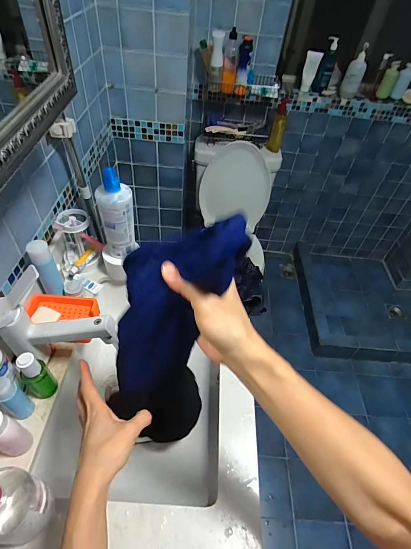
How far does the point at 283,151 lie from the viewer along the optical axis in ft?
5.20

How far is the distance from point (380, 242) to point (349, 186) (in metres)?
0.52

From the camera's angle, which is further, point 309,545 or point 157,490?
point 309,545

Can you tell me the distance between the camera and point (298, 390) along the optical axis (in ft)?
0.96

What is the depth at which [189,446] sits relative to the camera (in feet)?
2.00

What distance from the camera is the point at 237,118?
145.0cm

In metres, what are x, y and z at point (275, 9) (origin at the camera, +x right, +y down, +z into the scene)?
(0.268, -1.020, 1.187)

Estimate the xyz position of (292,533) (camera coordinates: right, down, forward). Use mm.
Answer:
(312, 931, 1108)

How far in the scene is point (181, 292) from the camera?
293 millimetres

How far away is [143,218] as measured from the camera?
1.43 meters

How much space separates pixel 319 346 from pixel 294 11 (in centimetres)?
152.3

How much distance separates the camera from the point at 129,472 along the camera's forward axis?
0.59 meters

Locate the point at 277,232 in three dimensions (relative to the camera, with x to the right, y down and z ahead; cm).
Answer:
(46.9, -27.0, 199.3)

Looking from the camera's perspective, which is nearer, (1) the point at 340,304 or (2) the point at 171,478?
(2) the point at 171,478

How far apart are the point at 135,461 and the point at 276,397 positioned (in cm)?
44.8

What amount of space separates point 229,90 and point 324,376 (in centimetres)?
143.1

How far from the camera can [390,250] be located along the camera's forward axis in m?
2.01

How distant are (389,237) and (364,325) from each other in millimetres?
624

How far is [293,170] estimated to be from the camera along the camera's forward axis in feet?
5.45

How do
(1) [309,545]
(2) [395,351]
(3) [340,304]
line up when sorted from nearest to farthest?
(1) [309,545] < (2) [395,351] < (3) [340,304]

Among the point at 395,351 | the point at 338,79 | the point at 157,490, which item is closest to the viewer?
the point at 157,490

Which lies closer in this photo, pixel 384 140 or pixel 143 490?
pixel 143 490

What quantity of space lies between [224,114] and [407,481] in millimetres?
1531
